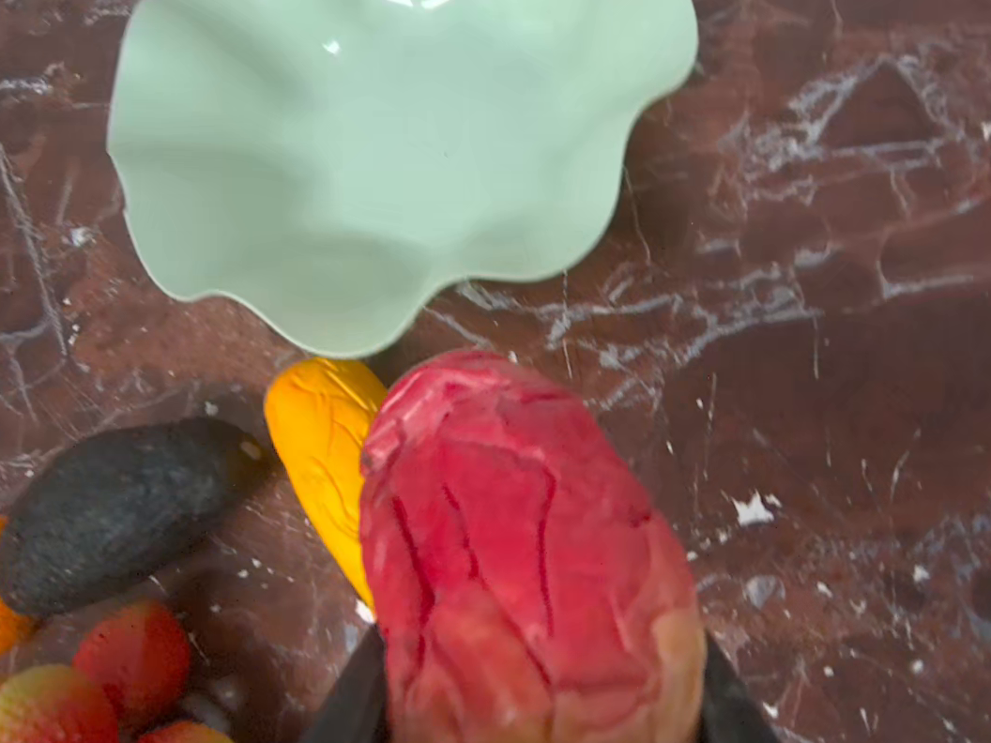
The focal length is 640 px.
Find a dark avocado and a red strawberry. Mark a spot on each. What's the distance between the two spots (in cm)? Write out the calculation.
Dark avocado: at (130, 496), depth: about 21.4 cm
Red strawberry: at (136, 648), depth: about 21.0 cm
Gap across the image: about 4.6 cm
Depth gap = 21.4 - 21.0 = 0.4 cm
Total distance = sqrt(gap across the image^2 + depth gap^2) = sqrt(4.6^2 + 0.4^2) = 4.6 cm
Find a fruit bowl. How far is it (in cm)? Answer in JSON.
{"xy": [399, 54], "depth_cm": 30.7}
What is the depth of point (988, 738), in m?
0.185
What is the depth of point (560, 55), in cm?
28.1
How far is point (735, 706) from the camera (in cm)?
6.7
